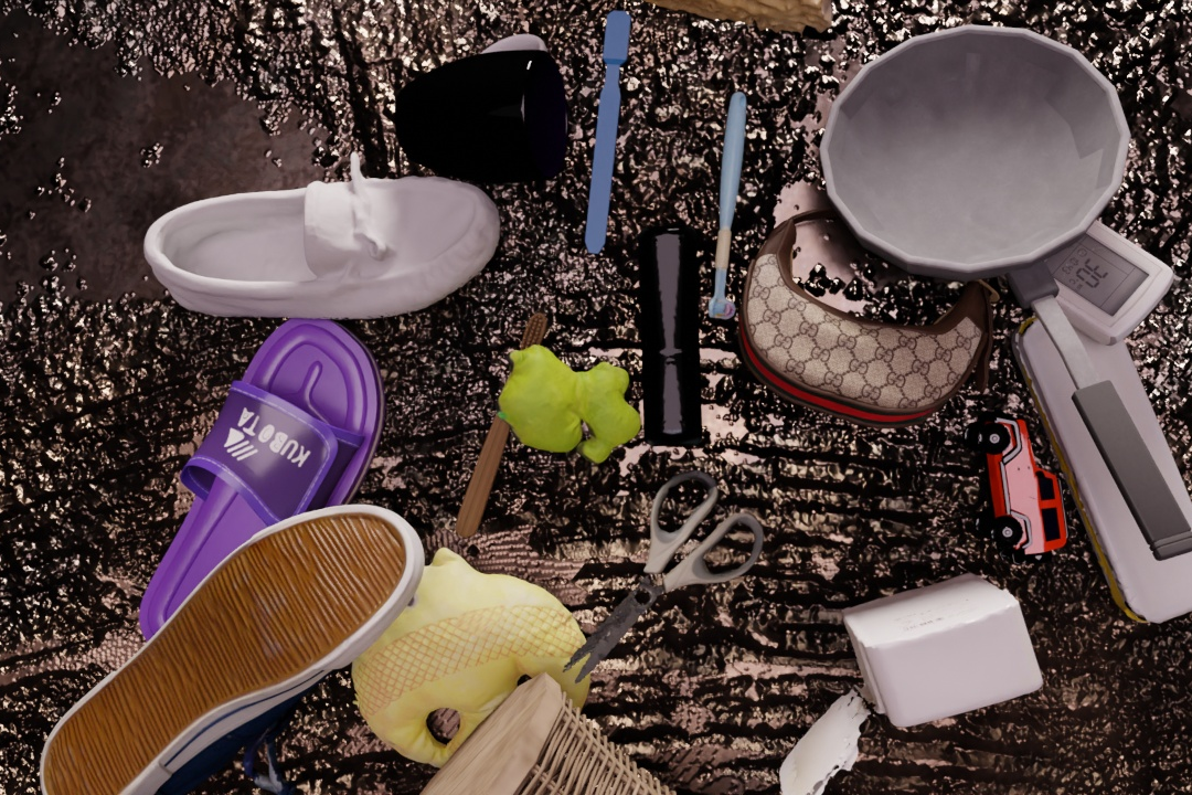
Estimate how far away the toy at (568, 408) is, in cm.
69.2
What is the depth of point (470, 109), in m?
0.65
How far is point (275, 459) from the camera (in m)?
0.65
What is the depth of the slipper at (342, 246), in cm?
69.5
